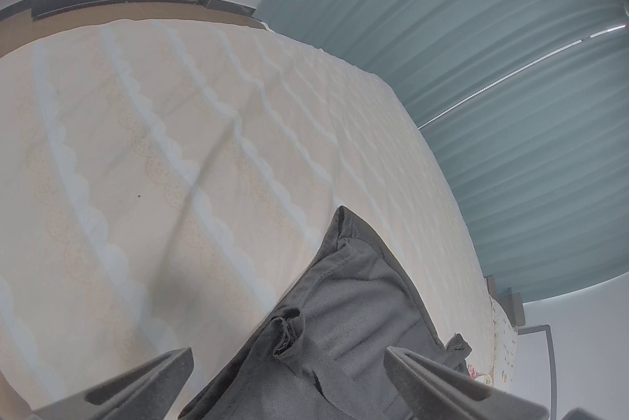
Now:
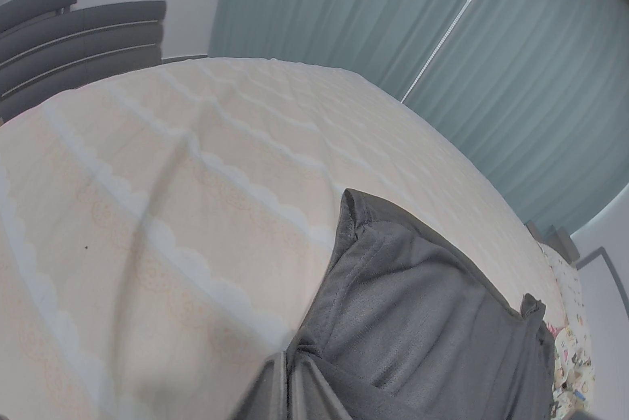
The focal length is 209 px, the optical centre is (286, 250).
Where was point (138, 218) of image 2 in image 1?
[186, 183]
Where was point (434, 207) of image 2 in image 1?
[405, 238]
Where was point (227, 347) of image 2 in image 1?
[234, 298]
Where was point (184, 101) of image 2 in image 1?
[235, 75]
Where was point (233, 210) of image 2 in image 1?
[257, 199]
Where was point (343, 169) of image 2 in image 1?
[345, 186]
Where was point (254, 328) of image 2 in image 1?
[253, 290]
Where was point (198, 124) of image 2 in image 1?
[243, 107]
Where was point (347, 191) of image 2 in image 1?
[341, 207]
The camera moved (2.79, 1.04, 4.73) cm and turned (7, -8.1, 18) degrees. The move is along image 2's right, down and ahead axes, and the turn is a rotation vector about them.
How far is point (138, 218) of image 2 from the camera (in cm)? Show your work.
Same point in image 1: (186, 183)
Lens distortion: too large to triangulate
Depth: about 11.2 cm
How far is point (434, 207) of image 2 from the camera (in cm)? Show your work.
Same point in image 1: (405, 238)
Lens distortion: too large to triangulate
Depth: about 26.8 cm
